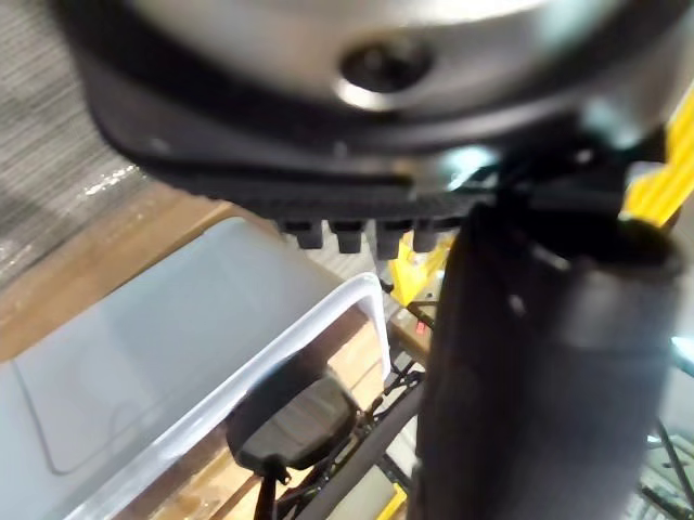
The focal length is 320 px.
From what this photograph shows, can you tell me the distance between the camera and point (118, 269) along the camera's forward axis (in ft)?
1.774

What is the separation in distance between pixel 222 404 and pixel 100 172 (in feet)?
1.739

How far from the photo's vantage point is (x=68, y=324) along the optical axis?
1.640 feet

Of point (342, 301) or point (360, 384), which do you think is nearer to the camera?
point (342, 301)

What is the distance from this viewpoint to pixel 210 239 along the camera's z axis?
524 millimetres

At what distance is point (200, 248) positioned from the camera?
518mm

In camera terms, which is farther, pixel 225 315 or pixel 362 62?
pixel 225 315

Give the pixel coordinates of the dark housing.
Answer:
(294, 417)

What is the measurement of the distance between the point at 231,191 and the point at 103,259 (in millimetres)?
657

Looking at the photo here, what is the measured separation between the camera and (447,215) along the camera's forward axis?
0.063 m

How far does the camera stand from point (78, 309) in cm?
51.8

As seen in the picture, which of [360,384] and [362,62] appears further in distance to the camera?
[360,384]

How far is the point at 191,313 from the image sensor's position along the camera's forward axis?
449 millimetres

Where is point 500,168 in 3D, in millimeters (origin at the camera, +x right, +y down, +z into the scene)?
(22, -17, 51)

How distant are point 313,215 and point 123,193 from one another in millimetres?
736

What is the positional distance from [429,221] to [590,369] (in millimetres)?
49

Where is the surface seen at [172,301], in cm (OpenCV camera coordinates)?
(-27.3, 3.5, 47.0)

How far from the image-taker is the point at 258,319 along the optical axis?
41.5 centimetres
